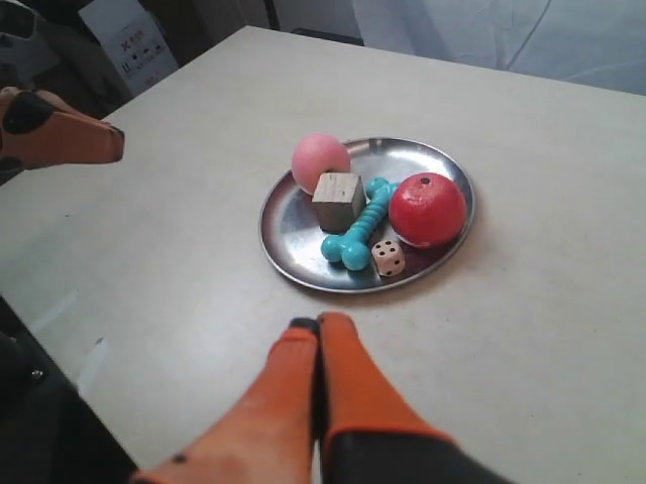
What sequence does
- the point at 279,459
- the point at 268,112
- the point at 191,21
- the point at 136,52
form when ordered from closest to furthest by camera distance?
the point at 279,459
the point at 268,112
the point at 136,52
the point at 191,21

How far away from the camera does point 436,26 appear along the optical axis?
990 mm

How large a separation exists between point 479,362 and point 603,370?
0.097 meters

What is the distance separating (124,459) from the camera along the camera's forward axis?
459mm

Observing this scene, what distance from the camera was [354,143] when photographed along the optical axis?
0.692 metres

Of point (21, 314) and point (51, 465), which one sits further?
point (21, 314)

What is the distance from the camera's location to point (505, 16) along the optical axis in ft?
2.836

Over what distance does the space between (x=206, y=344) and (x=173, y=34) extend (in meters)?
1.777

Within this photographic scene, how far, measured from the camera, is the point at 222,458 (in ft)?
0.208

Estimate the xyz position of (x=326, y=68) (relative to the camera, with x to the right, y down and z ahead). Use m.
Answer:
(0.009, -0.277, 0.902)

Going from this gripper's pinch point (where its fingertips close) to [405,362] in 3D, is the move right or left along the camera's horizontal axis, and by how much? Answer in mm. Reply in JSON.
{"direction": "right", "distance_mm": 78}

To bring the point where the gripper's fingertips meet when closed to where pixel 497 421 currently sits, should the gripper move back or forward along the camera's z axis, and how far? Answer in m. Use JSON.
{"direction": "forward", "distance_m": 0.286}

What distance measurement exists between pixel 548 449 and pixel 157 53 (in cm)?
173.4

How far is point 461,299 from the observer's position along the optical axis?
0.494 metres

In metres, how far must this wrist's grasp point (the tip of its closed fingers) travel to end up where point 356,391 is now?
0.038

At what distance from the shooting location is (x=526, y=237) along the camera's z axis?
1.739 feet

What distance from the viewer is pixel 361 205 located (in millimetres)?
594

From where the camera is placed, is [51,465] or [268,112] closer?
[51,465]

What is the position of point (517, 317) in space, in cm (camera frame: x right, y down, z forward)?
(18.3, 9.0, 46.8)

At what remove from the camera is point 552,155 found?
60.7 cm

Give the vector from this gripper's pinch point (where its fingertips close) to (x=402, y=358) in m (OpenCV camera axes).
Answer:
(0.075, 0.096, 0.344)

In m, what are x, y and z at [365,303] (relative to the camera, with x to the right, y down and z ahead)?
(0.046, 0.086, 0.518)

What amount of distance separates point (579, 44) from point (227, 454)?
35.45 inches

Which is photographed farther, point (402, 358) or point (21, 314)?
point (21, 314)

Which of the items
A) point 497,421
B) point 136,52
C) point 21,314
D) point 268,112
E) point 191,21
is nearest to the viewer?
point 497,421

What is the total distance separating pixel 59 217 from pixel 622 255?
2.438 feet

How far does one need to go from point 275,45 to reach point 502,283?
2.378ft
